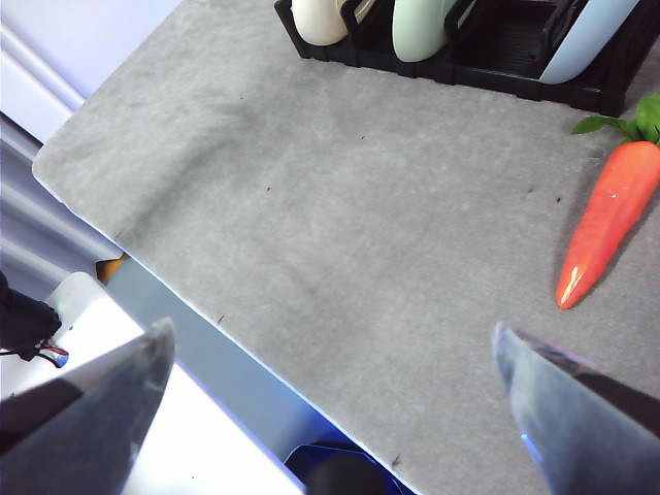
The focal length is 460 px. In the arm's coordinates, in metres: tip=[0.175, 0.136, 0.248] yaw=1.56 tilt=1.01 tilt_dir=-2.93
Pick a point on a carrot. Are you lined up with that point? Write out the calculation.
Carrot: pixel (626, 185)
Where the gripper would land if lowered straight down: (449, 472)
Offset right in the image ≈ 0.157 m
Offset up in the image ≈ 0.176 m
Image right, in the arm's axes = (cos(yaw), sin(yaw)) = (cos(1.56), sin(1.56)) = (0.011, 1.000)
Image up, in the arm's axes = (-sin(yaw), cos(yaw)) = (-1.000, 0.011)
Move = offset right × image right + offset up × image up = 0.157 × (0.011, 1.000) + 0.176 × (-1.000, 0.011) = (-0.174, 0.159) m
Goal = tip + move = (0.175, 0.136) + (-0.174, 0.159) = (0.001, 0.295) m
Length of the move = √((-0.174)² + 0.159²) = 0.236 m
Lined up (within 0.02 m)? 0.236 ≥ 0.02, so no
